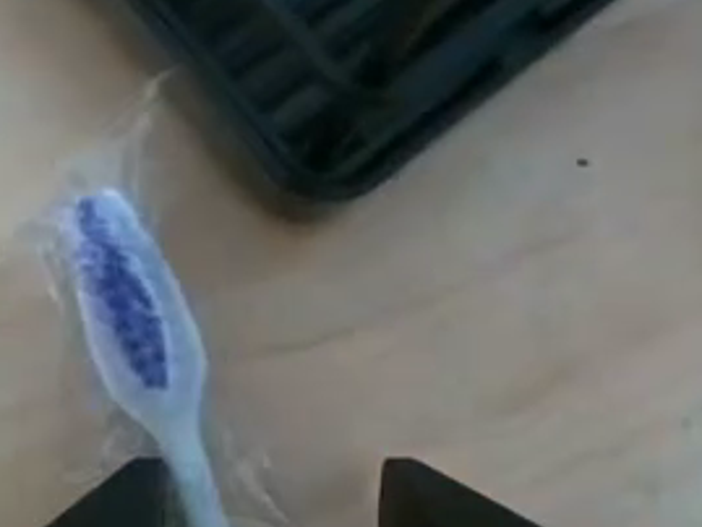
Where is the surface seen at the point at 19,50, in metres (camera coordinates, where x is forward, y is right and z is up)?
(0.114, -0.046, 0.030)

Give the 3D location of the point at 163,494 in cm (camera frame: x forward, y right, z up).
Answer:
(10.3, -2.4, -2.9)

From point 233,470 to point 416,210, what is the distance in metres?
0.04

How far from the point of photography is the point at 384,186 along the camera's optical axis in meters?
0.12

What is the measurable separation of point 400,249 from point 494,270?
0.046 ft

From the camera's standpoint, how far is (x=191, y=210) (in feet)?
0.38

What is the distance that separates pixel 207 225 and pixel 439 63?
0.119ft

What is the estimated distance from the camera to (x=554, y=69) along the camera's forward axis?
5.43 inches

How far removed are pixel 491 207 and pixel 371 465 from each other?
0.04 meters

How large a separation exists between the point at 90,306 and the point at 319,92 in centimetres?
4.0

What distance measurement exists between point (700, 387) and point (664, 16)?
58 millimetres

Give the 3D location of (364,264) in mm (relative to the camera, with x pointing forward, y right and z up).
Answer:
(122, 1, 0)

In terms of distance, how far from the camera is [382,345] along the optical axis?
0.392 ft

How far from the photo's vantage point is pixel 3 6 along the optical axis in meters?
0.12

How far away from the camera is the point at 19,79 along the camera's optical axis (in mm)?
113

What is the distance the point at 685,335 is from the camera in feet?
0.44

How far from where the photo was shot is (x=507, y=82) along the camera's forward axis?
0.12 meters

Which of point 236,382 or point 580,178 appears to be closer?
point 236,382

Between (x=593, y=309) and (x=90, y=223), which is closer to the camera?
(x=90, y=223)

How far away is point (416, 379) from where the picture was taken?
120mm

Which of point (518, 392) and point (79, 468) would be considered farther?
point (518, 392)
